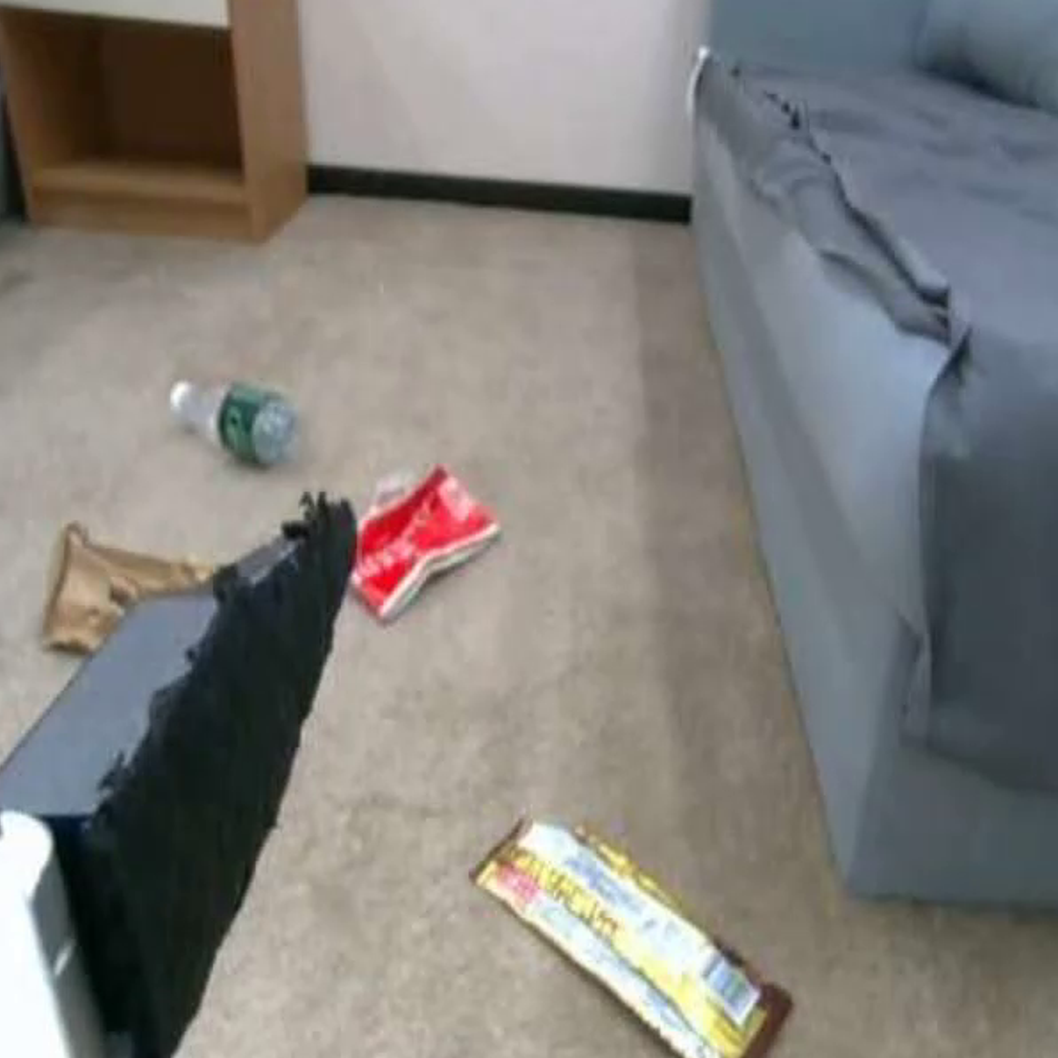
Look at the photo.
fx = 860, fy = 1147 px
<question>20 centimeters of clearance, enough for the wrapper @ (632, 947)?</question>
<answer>yep</answer>
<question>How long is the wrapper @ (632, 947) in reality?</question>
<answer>I'd put the wrapper @ (632, 947) at 20.0 centimeters.</answer>
